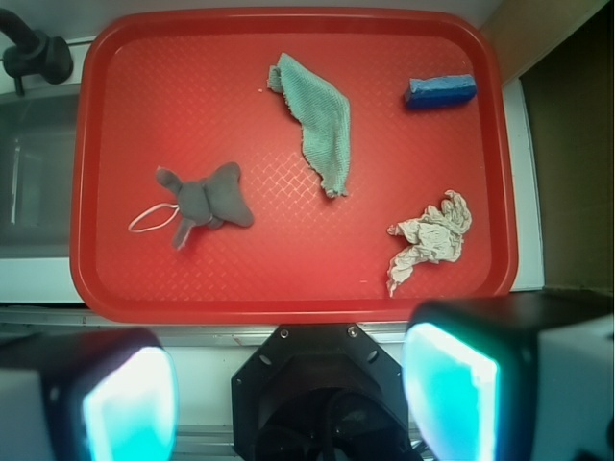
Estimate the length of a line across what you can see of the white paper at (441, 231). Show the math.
Physical size ≈ 9.0 cm
Edge pixels: (389, 264), (470, 214)
Size in the image = √((470 - 389)² + (264 - 214)²) = 95 px
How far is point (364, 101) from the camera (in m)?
0.308
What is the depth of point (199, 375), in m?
0.291
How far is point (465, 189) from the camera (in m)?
0.302
